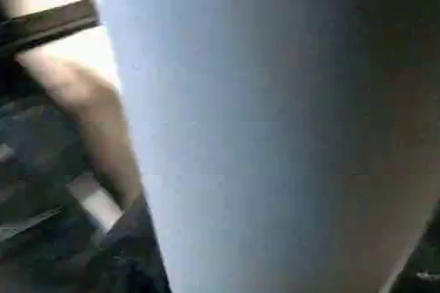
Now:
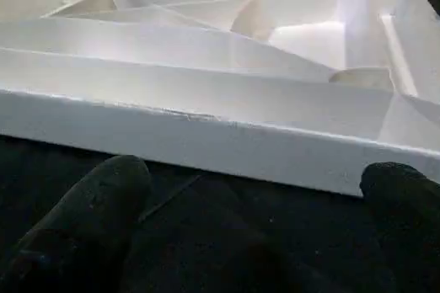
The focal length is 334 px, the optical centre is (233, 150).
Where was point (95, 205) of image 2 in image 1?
on the gripper
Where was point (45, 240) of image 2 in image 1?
on the gripper
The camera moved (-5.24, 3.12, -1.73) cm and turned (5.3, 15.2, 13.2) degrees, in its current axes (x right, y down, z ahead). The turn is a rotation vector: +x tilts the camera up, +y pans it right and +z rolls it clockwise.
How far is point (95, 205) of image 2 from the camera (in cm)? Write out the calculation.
Match in image 1: it moves with the camera, so can't triangulate
Estimated depth ≈ 7.4 cm
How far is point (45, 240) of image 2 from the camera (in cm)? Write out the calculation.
Match in image 1: it moves with the camera, so can't triangulate
Estimated depth ≈ 6.4 cm
